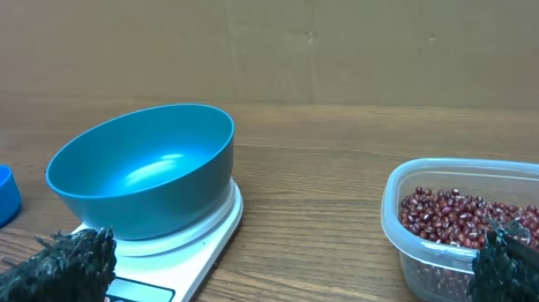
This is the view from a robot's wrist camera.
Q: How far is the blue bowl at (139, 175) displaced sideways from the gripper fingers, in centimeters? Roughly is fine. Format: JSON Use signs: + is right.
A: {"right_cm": -18}
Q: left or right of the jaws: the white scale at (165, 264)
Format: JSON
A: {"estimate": "left"}
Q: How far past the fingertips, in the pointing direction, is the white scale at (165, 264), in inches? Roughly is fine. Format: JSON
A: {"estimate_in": 6}
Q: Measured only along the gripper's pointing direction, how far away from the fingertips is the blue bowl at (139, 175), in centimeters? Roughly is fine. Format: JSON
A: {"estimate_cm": 27}
